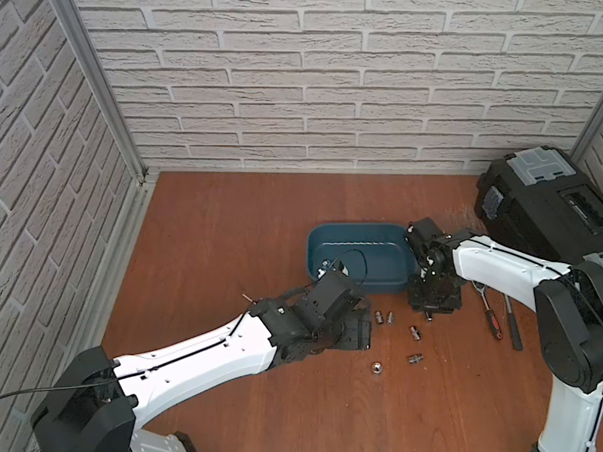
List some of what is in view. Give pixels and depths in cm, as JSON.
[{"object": "black grey toolbox", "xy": [534, 202], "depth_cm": 94.8}, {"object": "teal plastic storage box", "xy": [384, 254], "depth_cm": 107.8}]
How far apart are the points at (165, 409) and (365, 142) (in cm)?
87.3
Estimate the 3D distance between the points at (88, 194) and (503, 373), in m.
0.973
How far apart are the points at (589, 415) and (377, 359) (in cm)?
40.4
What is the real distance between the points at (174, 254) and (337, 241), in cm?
39.1
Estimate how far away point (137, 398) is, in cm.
43.3
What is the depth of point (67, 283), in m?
0.941
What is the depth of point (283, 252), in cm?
107.2
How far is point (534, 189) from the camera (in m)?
0.971
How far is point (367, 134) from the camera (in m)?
1.173
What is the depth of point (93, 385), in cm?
47.3
